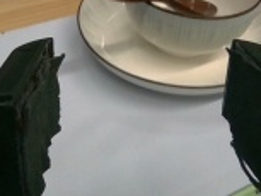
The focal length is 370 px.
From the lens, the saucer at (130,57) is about 0.328 m away.
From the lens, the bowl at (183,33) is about 0.276 m away.
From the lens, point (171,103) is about 0.305 m away.
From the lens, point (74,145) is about 0.271 m away.
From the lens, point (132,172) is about 0.260 m away.
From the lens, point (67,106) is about 0.295 m away.
